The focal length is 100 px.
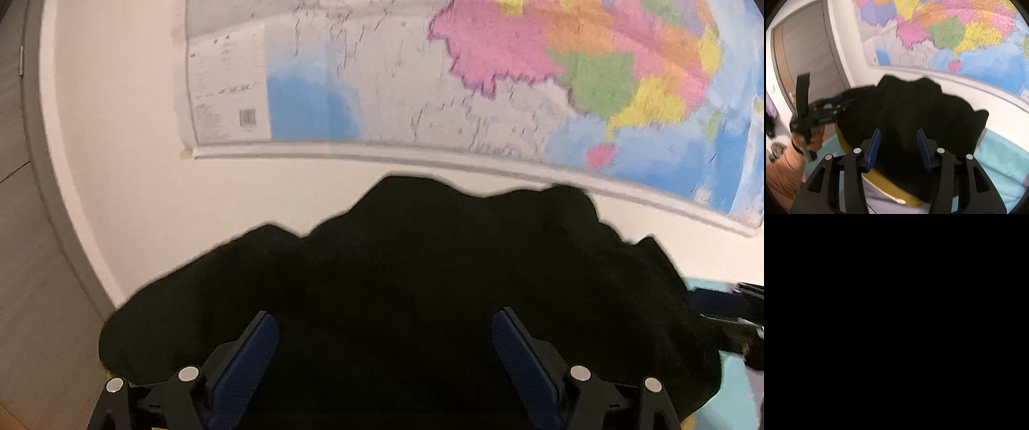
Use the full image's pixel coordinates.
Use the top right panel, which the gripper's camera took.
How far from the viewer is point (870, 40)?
378 millimetres

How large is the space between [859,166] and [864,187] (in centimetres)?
18.6

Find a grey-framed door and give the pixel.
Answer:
(799, 54)

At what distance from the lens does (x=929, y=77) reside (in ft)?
0.844

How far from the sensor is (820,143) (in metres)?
0.174

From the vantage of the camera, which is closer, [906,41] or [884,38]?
[906,41]

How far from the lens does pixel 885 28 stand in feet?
0.881

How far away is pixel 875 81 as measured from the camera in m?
0.568

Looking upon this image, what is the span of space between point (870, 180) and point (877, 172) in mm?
30

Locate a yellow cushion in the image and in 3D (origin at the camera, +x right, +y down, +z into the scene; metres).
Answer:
(884, 183), at (-0.020, 0.112, 0.116)

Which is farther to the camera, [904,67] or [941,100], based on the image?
[904,67]

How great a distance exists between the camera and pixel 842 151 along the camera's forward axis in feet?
0.871

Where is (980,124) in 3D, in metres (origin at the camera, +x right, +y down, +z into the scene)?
(0.139, 0.032, 0.128)

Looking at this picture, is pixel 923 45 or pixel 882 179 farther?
pixel 923 45

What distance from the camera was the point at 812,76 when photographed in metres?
0.804

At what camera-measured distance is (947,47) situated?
6.65 inches

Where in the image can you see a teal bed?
(999,158)

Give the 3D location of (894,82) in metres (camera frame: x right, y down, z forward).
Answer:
(-0.008, -0.061, 0.267)

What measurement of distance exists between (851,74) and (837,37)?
0.516 metres

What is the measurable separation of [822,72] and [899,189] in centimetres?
124.8
